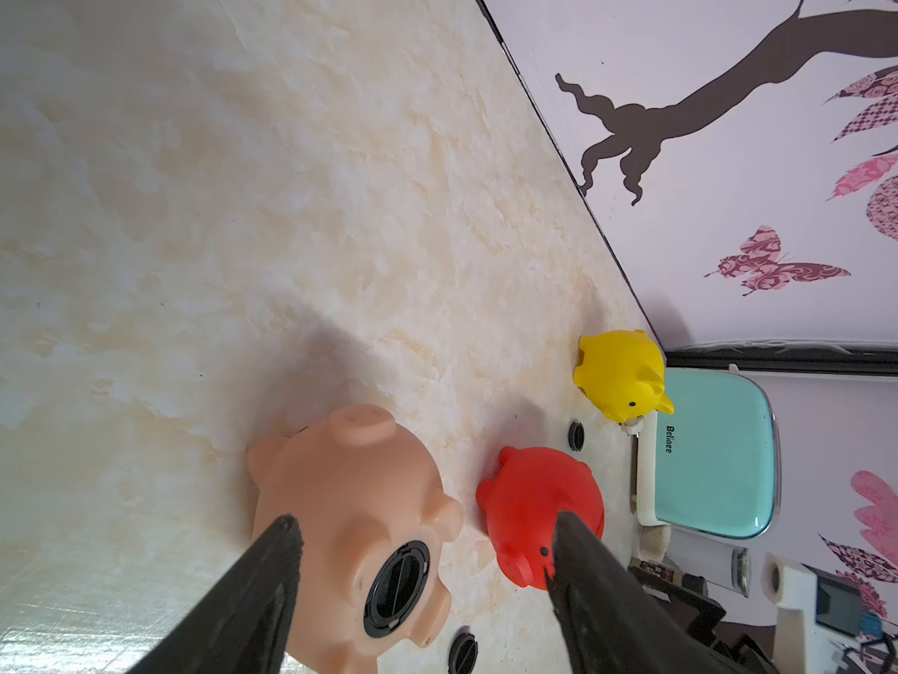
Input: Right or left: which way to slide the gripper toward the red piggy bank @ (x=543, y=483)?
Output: right
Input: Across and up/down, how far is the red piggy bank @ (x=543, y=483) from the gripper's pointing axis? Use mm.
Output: 110 mm right; 185 mm down
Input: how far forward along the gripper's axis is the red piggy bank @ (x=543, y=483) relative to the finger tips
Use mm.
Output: about 179 mm
